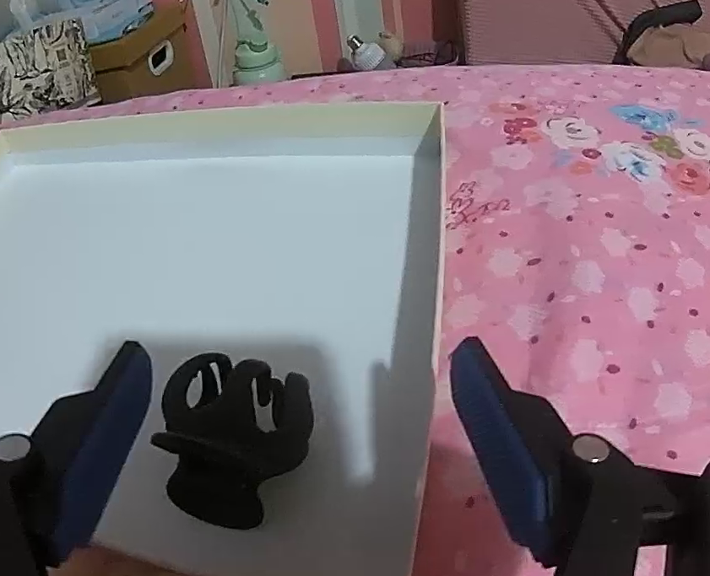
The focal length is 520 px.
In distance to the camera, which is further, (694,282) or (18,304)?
(18,304)

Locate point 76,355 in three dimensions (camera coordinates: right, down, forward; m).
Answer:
(-0.121, 0.034, 0.206)

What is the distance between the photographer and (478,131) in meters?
0.29

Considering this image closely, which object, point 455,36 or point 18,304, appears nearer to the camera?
point 18,304

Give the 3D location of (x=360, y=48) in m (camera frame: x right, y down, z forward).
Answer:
(0.018, -0.439, 0.891)

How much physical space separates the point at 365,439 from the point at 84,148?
278 millimetres

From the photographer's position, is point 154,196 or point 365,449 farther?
point 154,196

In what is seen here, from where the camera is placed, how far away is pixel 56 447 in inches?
2.89

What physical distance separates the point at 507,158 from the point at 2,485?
0.26 m

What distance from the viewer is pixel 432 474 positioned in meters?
0.16

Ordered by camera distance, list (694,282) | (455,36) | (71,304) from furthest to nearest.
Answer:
(455,36) → (71,304) → (694,282)

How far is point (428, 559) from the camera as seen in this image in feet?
0.45

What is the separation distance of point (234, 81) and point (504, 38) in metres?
0.56

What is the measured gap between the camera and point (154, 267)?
243mm

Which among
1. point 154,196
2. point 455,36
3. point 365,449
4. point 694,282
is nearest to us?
point 365,449

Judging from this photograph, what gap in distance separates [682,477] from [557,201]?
0.579 ft

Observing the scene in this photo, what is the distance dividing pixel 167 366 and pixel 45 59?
63.2cm

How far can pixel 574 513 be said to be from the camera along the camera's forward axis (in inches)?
2.82

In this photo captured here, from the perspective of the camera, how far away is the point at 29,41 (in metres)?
0.56

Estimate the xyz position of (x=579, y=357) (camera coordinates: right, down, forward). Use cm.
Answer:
(8.1, 2.7, 17.6)

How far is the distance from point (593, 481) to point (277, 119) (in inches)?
10.25

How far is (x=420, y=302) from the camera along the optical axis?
21.2 centimetres

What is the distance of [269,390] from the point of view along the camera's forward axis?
0.15 meters
